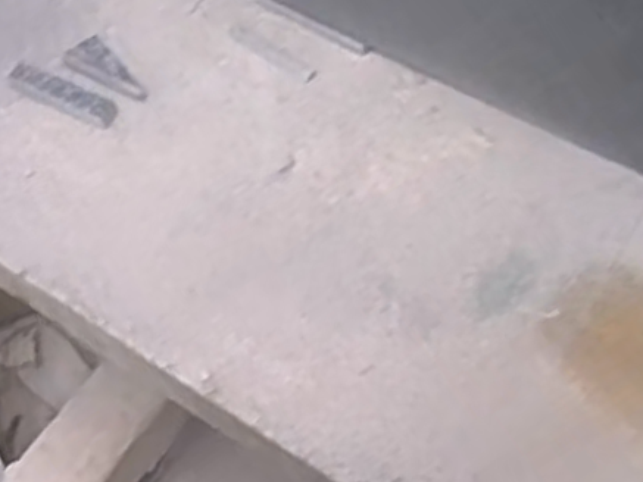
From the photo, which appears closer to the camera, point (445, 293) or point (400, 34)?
point (445, 293)

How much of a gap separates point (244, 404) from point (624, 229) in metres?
0.396

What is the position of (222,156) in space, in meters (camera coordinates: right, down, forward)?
(-0.103, -0.089, 0.990)

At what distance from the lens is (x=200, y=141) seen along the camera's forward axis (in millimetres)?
1002

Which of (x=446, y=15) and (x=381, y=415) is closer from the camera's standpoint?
(x=381, y=415)

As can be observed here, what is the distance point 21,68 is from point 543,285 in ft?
2.016

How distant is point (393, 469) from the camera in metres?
0.809

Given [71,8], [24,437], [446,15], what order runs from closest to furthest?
1. [446,15]
2. [71,8]
3. [24,437]

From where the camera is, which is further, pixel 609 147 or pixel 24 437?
pixel 24 437

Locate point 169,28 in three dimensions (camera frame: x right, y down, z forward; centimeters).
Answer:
(-17.3, -24.3, 108.2)

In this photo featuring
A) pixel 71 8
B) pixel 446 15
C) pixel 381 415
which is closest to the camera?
pixel 381 415

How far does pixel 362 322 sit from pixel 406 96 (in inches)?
10.65

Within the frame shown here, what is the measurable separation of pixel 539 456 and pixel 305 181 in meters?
0.357

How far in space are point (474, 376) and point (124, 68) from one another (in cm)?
51.3

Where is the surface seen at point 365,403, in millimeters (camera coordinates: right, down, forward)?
(40, 146, 840)

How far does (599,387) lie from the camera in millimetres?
825

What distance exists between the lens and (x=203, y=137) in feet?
3.293

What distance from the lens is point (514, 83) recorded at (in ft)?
3.077

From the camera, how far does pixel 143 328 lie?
0.895m

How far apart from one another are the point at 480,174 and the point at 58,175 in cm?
43.8

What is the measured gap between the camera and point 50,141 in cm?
101.1

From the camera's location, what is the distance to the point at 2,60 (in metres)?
1.071

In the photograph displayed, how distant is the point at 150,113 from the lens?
101.8cm
